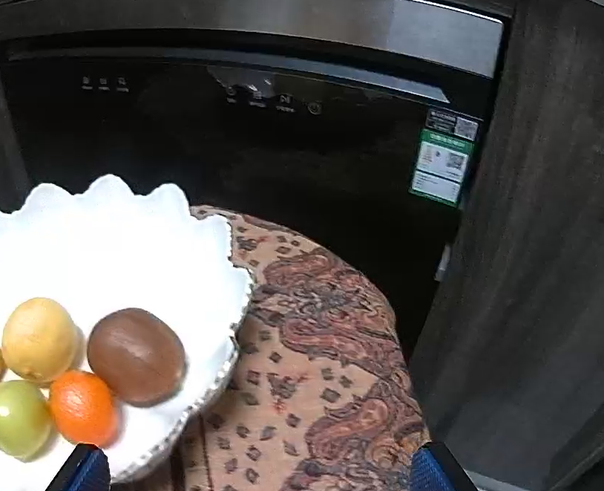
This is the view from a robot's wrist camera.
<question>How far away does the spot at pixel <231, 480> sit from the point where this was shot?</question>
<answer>0.241 m or so.</answer>
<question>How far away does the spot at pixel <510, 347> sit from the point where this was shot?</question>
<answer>0.470 m or so.</answer>
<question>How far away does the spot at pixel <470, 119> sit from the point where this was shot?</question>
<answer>0.351 m or so.</answer>
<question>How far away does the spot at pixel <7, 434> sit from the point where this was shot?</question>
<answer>0.209 m or so.</answer>
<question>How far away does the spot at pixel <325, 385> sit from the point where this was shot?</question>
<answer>0.298 m or so.</answer>
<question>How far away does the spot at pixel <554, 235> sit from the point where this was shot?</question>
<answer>0.376 m or so.</answer>
